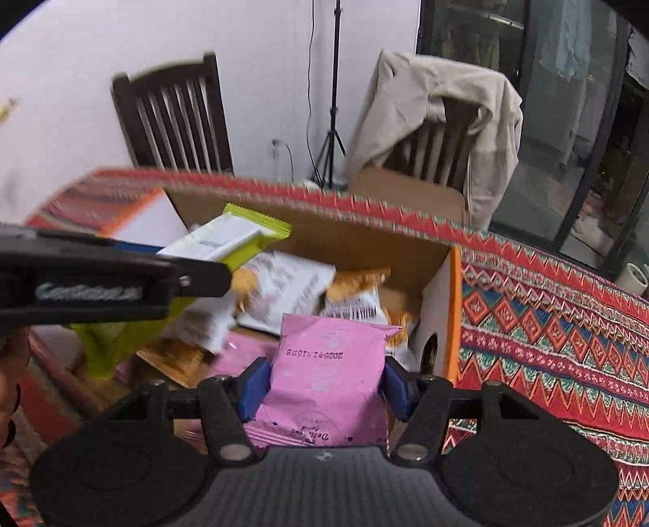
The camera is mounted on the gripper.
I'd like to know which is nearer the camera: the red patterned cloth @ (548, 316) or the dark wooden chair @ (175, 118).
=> The red patterned cloth
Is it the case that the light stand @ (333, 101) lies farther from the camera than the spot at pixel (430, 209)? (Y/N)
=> Y
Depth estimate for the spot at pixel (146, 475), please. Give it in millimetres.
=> 42 millimetres
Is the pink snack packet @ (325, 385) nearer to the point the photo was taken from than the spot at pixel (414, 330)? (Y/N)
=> Y
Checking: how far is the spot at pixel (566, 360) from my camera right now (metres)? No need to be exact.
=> 0.23 metres
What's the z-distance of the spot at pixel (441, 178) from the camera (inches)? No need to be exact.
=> 37 inches
